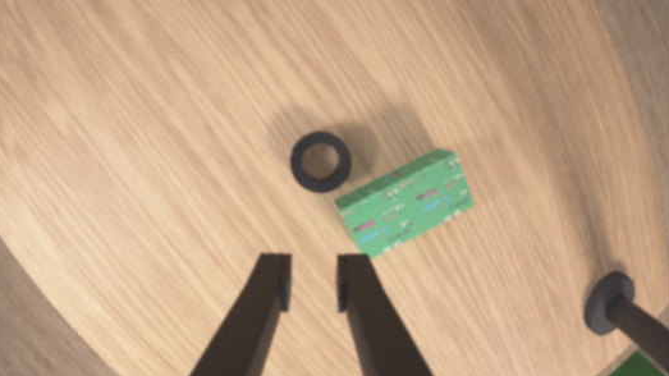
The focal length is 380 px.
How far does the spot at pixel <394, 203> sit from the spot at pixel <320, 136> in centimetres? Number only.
8
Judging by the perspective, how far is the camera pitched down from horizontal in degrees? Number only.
77
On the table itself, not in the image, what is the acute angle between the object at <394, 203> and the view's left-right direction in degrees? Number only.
26
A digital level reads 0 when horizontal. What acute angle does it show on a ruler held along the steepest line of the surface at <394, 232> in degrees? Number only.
0
